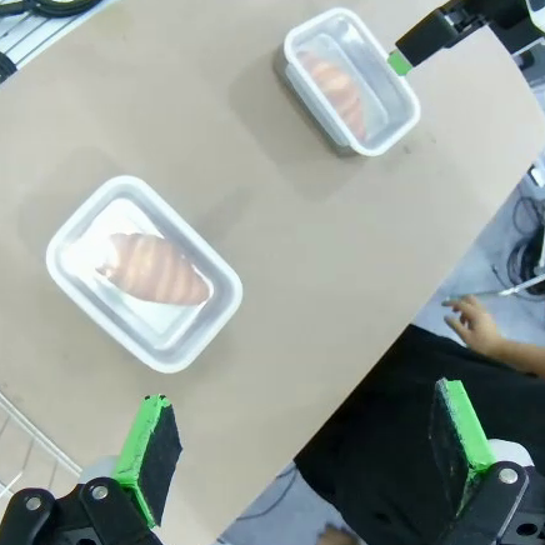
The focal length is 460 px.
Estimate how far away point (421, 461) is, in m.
0.531
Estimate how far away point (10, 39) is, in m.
0.510
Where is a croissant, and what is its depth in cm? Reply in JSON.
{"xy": [148, 268], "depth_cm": 45.1}
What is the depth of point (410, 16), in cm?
63.5
